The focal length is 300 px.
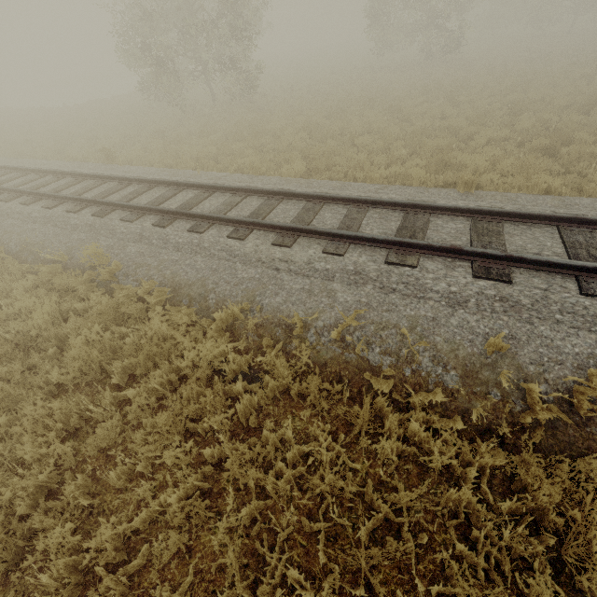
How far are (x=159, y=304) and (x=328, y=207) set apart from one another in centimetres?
425

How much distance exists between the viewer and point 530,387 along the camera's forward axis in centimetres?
345

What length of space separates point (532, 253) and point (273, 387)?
191 inches

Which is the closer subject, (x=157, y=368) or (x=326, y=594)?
(x=326, y=594)

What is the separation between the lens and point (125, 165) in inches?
458

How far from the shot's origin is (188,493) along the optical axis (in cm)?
346

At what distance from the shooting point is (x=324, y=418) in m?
4.02

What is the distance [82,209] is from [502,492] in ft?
35.0

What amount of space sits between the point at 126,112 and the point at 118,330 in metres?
21.8

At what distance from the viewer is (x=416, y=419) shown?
145 inches

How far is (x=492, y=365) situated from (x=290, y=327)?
2808mm

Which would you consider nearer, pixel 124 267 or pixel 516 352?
pixel 516 352

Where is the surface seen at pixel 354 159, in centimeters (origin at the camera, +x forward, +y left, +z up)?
(1069, -199, 499)

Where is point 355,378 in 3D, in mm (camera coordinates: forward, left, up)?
(4270, -821, -1141)

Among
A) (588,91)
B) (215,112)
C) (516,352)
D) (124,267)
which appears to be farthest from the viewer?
(215,112)

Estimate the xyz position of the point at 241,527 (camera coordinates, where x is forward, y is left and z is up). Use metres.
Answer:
(2.94, 0.56, -2.25)

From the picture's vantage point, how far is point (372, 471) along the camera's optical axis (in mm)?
3500

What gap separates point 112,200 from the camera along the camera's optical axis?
28.3ft

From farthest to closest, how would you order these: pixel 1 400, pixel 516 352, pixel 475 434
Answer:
pixel 1 400 → pixel 516 352 → pixel 475 434

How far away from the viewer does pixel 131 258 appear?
21.1 feet

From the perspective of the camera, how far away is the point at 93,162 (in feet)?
41.8

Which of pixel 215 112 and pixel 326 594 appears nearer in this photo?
pixel 326 594
